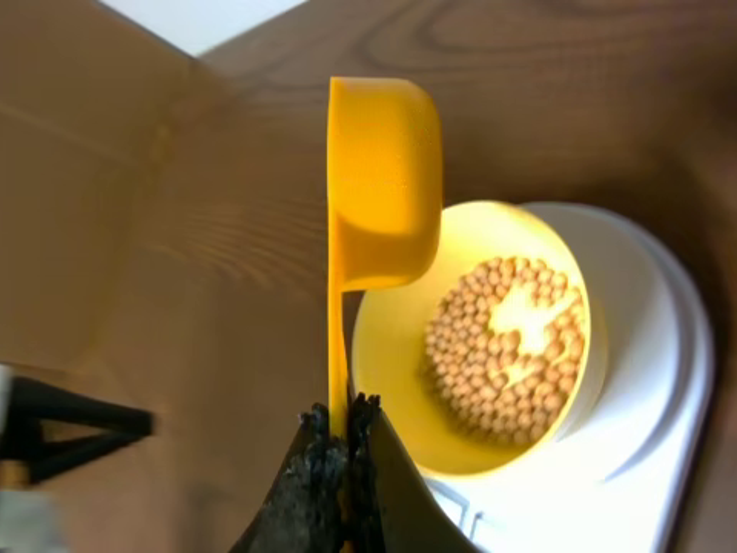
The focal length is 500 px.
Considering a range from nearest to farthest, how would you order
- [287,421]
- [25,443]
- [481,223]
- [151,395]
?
[481,223] → [25,443] → [287,421] → [151,395]

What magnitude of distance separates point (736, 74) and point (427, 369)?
204mm

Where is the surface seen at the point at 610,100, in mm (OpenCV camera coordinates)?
(135, -99, 288)

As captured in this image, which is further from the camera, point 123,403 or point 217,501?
point 123,403

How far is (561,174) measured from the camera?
297 millimetres

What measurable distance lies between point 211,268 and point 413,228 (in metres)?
0.509

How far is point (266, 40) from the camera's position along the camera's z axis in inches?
25.89

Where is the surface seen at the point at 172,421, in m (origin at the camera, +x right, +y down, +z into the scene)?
(-0.223, 0.165, 0.550)

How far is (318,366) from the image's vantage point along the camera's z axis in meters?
0.401

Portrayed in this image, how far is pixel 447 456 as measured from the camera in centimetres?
22.3

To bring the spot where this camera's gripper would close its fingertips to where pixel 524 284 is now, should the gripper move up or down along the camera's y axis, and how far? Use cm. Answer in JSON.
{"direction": "up", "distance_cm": 3.0}

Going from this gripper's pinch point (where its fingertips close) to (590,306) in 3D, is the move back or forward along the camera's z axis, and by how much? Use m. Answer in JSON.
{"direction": "forward", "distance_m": 0.085}

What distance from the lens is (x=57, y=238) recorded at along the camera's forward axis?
0.788m

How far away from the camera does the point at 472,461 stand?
0.710ft

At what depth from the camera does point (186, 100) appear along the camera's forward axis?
0.831 m

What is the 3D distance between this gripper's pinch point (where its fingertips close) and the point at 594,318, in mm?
130

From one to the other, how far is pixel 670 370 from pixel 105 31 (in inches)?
35.72

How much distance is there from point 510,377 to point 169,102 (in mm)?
837

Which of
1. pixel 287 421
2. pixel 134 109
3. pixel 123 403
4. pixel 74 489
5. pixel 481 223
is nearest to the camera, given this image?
pixel 481 223

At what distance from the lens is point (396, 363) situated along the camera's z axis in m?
0.263

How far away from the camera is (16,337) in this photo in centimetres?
77.4

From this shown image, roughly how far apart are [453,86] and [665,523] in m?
0.303

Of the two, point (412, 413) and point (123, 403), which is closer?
point (412, 413)

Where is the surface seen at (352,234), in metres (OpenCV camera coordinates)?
(-0.004, -0.010, 0.115)

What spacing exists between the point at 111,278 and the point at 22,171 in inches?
8.72

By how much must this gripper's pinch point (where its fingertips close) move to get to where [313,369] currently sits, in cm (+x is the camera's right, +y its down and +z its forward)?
(-3.7, 4.1, 30.8)
